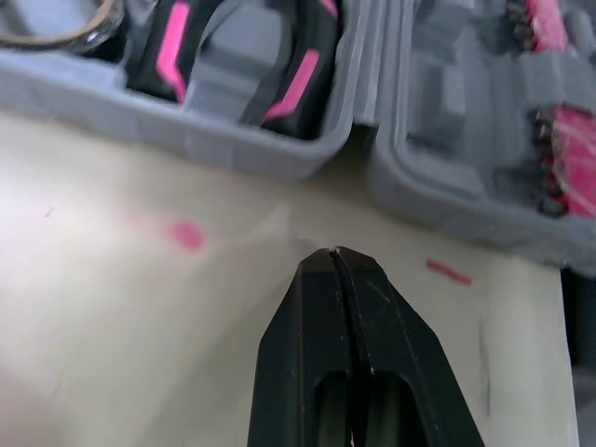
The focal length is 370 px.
The straight-line distance between the surface at (348, 118) and the surface at (431, 143) is 4 cm.
The straight-line distance between the surface at (413, 251) and the surface at (373, 335) is 6 cm.
The straight-line distance between the surface at (287, 156) and the surface at (457, 318) is 7 cm.
Between the surface at (348, 118) and the surface at (373, 335), the greater distance from the camera belongs to the surface at (348, 118).
The surface at (287, 156) sits 9 cm from the camera.
The estimated depth of the surface at (431, 143) from the camera is 12 cm.
